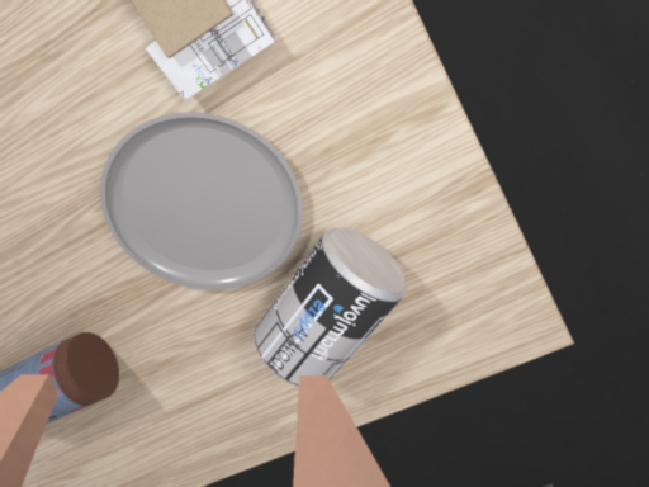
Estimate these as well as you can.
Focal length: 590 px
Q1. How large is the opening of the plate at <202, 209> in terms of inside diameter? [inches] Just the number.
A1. 5.6

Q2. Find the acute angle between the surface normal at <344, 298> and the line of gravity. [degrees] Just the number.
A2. 17

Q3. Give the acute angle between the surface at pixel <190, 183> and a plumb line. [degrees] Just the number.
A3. 90

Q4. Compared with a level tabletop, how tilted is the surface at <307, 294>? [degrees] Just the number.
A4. 52

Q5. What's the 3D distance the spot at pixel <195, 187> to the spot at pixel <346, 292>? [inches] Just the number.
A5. 5.5

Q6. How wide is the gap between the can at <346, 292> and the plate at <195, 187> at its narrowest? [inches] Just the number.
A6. 0.5

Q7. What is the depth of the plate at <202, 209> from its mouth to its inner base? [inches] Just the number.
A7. 0.3

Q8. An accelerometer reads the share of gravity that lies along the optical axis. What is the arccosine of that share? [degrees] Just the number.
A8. 32

